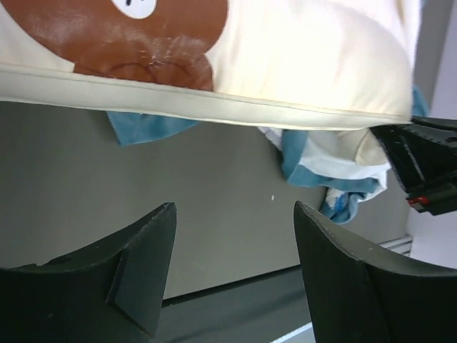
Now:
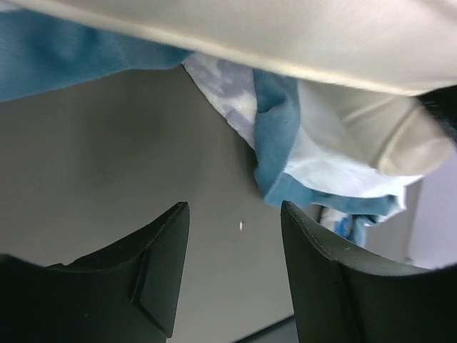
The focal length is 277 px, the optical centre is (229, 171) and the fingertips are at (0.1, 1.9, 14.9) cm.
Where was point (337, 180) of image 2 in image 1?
[333, 168]
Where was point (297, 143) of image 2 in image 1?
[306, 147]
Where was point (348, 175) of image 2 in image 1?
[340, 165]
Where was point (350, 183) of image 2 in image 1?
[342, 170]
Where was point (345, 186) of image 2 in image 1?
[339, 172]
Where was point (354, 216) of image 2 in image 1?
[349, 193]
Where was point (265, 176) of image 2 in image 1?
[287, 167]
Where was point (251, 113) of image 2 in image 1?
[279, 131]
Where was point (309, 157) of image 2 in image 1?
[314, 155]
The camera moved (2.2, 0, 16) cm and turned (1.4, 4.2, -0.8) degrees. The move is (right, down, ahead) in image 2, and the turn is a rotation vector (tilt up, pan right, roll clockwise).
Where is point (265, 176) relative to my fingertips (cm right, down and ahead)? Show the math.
In image 1: (287, 167)
Lens distortion: small
Without the rotation = (287, 167) rotated by (-1.4, -4.2, 0.8) degrees = (266, 174)
Disparity in y = 174 - 176 = -2 px, too small to triangulate
Depth by eye ≈ 24.1 cm
Right of the camera = (x - centre x) * depth / focal length = (265 - 229) * 24.1 / 277 = 3.1 cm
Down from the camera = (y - centre y) * depth / focal length = (176 - 171) * 24.1 / 277 = 0.4 cm
Offset = (right, down, depth) - fingertips = (3.1, 0.4, 24.1) - (0.1, 1.9, 14.9) = (3.0, -1.5, 9.2) cm
Would closing now pinch that exact spot? no
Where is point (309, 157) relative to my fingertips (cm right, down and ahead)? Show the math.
In image 1: (314, 155)
Lens distortion: small
Without the rotation = (314, 155) rotated by (-1.4, -4.2, 0.8) degrees = (292, 163)
Disparity in x = 292 - 309 = -17 px
Pixels from centre = 292 - 229 = 63 px
Depth = (focal length * move right - pixels from centre * move ahead) / disparity = (277 * 2.2 - 63 * 16) / (-17) = (609.4 - 1008) / (-17) = -398.6 / (-17) = 23.4 cm
Right of the camera = (x - centre x) * depth / focal length = (309 - 229) * 23.4 / 277 = 6.8 cm
Down from the camera = (y - centre y) * depth / focal length = (157 - 171) * 23.4 / 277 = -1.2 cm
Offset = (right, down, depth) - fingertips = (6.8, -1.2, 23.4) - (0.1, 1.9, 14.9) = (6.7, -3.1, 8.5) cm
Would closing now pinch that exact spot? no
